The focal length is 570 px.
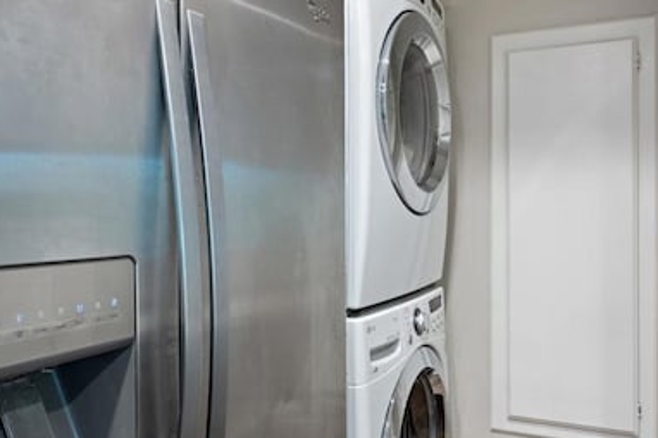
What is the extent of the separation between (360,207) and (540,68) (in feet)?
3.74

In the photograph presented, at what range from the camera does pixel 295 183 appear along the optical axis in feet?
3.80

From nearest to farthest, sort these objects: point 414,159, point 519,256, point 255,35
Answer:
point 255,35, point 414,159, point 519,256

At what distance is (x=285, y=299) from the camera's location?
1119 mm

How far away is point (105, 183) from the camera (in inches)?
31.2

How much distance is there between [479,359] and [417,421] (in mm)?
468

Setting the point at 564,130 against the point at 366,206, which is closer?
the point at 366,206

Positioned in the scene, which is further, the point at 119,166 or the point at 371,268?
the point at 371,268

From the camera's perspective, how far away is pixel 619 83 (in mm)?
1943

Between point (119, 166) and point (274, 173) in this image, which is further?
point (274, 173)

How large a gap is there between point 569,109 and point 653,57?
1.06 ft

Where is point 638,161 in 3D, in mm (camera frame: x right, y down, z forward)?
(1096, -205, 1906)

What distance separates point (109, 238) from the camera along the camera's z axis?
2.60ft

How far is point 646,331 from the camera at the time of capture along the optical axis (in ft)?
6.14

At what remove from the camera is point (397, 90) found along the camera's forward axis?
1659mm

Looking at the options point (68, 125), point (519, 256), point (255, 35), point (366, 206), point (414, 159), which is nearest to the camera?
point (68, 125)

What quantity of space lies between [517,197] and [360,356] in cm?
108

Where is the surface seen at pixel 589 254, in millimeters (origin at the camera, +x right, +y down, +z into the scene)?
(960, 129, 1986)

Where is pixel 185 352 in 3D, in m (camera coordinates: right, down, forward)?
(-0.21, 0.20, 0.87)

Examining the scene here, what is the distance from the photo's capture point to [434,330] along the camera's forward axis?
1833 millimetres

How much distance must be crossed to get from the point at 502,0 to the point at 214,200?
172 centimetres

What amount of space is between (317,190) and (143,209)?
46 centimetres

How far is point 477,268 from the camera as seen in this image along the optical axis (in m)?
2.22
